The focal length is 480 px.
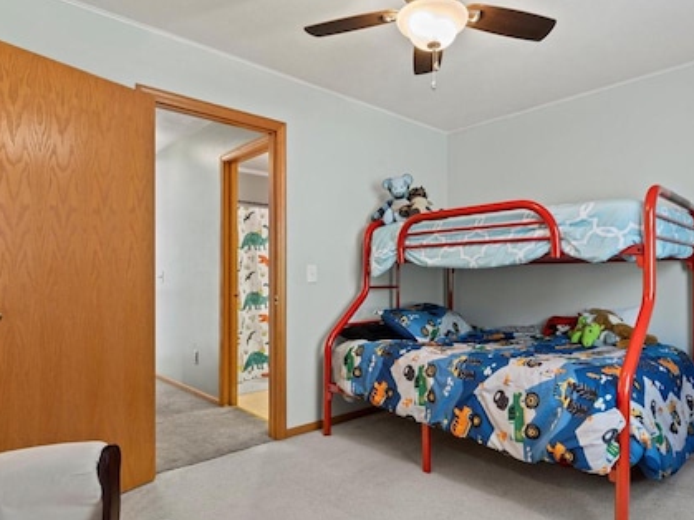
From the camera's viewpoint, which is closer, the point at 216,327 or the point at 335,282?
the point at 335,282

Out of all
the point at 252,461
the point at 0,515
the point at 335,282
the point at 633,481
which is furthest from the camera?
the point at 335,282

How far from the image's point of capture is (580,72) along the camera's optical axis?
291 cm

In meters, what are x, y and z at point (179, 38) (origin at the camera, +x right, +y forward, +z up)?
(-0.89, 2.88, 1.20)

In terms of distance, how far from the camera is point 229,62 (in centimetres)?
306

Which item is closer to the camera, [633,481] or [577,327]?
[633,481]

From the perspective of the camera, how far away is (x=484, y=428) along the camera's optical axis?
2.09 metres

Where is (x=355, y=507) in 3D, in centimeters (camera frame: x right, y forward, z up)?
(4, 210, -112)

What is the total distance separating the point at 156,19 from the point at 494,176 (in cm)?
248

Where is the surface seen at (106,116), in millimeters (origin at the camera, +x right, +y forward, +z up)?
(-1086, 2458, 650)

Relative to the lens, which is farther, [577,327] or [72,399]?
[577,327]

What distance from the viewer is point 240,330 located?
480 centimetres

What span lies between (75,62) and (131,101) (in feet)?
1.03

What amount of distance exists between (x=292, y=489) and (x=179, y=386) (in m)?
2.70

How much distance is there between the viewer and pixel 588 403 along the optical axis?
1.72 meters

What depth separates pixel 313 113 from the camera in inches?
134

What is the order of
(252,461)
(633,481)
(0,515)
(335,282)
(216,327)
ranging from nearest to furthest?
(0,515) < (633,481) < (252,461) < (335,282) < (216,327)

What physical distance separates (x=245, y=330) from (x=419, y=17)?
369 cm

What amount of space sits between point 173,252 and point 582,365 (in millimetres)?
3968

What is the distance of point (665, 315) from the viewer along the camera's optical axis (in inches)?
108

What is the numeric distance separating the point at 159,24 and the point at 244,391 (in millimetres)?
3048

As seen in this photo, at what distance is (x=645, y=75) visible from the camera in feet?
9.49

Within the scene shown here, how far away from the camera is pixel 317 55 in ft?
9.67
